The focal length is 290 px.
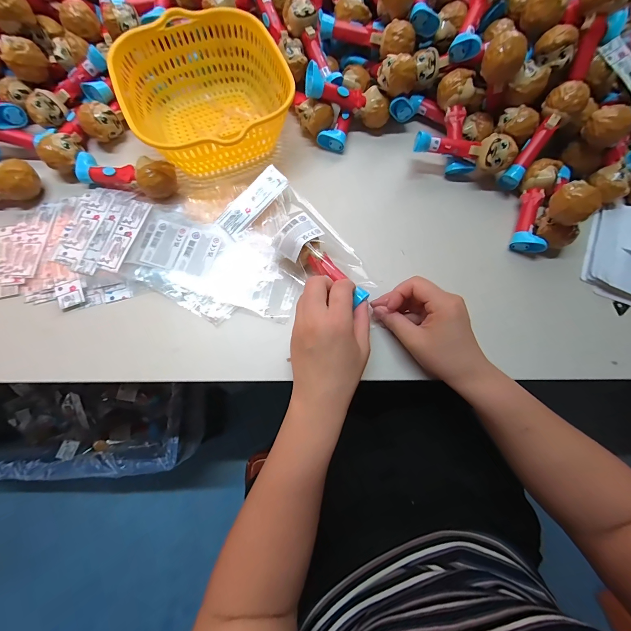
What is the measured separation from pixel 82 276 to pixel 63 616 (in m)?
1.31

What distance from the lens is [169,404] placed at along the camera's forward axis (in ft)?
2.15

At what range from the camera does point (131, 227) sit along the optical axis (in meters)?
0.37

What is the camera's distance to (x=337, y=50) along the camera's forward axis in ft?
1.43

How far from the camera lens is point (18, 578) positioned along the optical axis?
94.6cm

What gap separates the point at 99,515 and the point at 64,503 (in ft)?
0.37

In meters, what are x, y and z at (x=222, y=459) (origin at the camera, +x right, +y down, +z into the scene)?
(-0.304, 0.469, 0.958)

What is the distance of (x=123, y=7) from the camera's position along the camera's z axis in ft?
1.24

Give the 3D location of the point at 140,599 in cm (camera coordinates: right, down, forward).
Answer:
(-57.7, 93.5, 97.1)

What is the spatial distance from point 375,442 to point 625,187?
46.8cm

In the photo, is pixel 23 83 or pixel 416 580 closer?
pixel 416 580

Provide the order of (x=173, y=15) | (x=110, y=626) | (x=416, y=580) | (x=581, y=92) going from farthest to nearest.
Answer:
(x=110, y=626) → (x=173, y=15) → (x=581, y=92) → (x=416, y=580)

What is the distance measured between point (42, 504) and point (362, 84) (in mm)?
1437

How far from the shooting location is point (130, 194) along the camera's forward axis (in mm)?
389

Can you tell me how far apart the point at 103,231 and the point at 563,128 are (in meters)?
0.59

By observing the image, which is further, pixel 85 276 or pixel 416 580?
pixel 85 276

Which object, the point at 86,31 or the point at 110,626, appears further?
the point at 110,626

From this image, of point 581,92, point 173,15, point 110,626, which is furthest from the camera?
point 110,626

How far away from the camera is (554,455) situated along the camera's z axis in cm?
28.9

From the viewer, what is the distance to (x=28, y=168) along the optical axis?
0.36m

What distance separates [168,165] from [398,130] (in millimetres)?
324

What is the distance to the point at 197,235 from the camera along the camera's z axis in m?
0.36

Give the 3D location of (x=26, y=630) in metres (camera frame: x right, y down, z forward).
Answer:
(-0.915, 0.997, 0.933)
